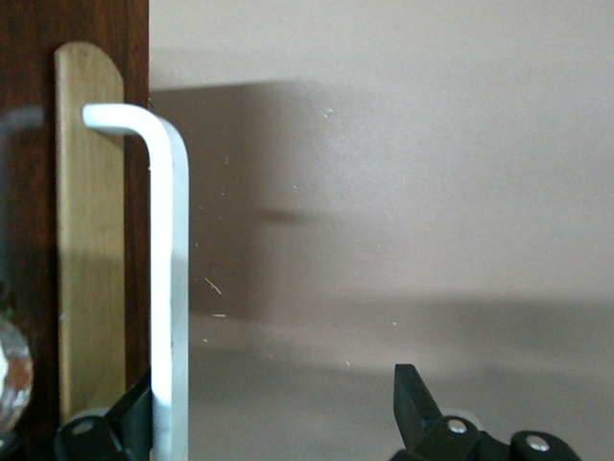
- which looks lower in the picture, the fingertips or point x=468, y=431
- point x=468, y=431
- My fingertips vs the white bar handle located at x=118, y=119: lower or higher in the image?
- lower
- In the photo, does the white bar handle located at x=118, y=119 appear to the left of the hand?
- yep
